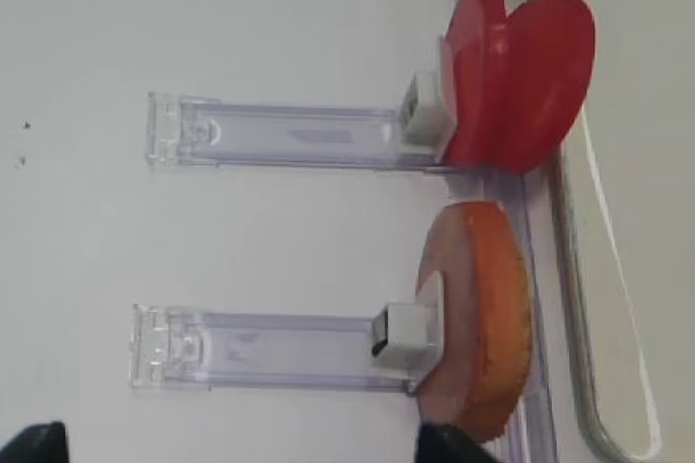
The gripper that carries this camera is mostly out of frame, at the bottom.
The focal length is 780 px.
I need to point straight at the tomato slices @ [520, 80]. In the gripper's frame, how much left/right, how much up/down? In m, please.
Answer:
0.126 right, 0.023 up
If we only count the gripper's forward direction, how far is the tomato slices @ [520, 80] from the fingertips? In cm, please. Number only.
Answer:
24.6
